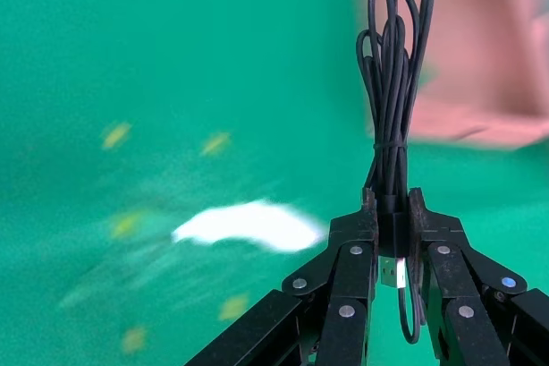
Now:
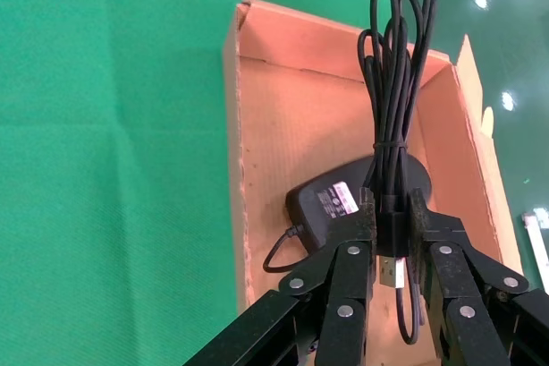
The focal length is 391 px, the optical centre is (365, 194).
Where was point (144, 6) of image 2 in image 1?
out of view
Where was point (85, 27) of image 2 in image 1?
out of view
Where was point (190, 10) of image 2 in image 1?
out of view
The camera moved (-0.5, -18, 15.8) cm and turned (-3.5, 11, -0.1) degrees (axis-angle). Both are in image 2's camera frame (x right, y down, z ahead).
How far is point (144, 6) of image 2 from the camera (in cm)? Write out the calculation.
Same point in image 1: out of view, so can't triangulate
Estimated depth ≈ 25.0 cm
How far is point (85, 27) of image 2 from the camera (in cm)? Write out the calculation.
Same point in image 1: out of view, so can't triangulate
Estimated depth ≈ 22.6 cm
